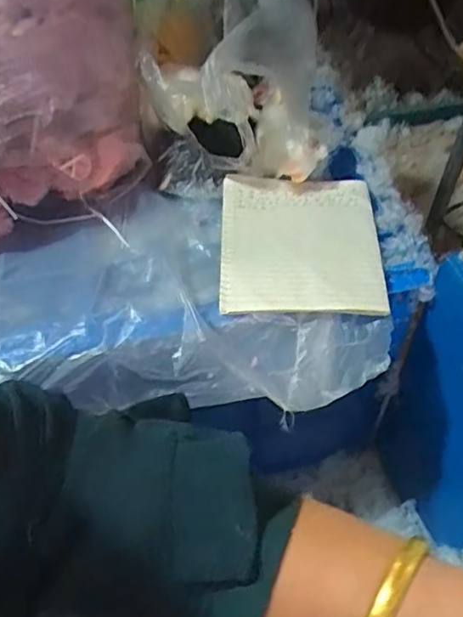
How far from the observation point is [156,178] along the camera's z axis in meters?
0.71

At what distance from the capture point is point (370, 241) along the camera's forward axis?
62.9 centimetres

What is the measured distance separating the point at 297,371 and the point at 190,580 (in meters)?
0.36

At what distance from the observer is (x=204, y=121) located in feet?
2.24

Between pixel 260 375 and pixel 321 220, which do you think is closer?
pixel 260 375

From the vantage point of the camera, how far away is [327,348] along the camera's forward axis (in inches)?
23.26

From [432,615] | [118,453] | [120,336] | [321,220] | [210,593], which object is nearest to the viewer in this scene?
[432,615]

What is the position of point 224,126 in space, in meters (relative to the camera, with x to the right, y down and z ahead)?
(-0.008, -0.206, 0.655)

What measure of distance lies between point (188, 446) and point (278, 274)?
0.35m

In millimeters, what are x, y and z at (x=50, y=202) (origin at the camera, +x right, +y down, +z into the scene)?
(-212, -124, 686)

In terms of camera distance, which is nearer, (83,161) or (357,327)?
(357,327)

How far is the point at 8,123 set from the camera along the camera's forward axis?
0.59 metres

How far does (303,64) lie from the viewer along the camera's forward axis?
2.413 feet

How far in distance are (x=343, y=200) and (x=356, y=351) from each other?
191 millimetres

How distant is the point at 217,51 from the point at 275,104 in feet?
0.33

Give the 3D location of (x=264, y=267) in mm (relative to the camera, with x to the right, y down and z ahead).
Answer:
(35, -44, 619)

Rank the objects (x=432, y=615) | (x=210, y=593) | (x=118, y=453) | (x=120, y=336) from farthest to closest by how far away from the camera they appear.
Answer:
(x=120, y=336), (x=118, y=453), (x=210, y=593), (x=432, y=615)

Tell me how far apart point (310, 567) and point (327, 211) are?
0.48 meters

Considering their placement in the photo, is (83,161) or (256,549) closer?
(256,549)

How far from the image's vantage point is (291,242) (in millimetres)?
637

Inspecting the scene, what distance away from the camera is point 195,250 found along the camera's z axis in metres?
0.64

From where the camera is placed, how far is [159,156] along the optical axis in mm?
699

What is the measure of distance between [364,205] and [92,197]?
1.060ft
